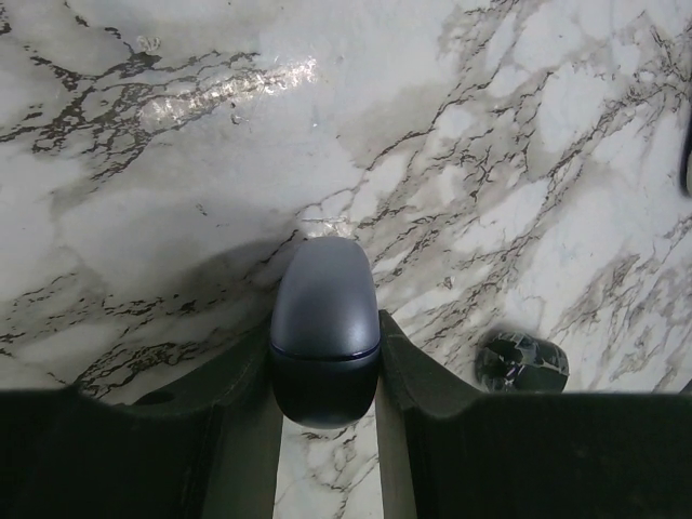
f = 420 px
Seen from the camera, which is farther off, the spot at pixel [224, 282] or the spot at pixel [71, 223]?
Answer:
The spot at pixel [224, 282].
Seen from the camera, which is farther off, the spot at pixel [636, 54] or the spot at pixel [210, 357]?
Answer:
The spot at pixel [636, 54].
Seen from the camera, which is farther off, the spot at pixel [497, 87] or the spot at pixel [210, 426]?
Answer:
The spot at pixel [497, 87].
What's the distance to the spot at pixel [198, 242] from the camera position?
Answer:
Somewhere near 130 millimeters.
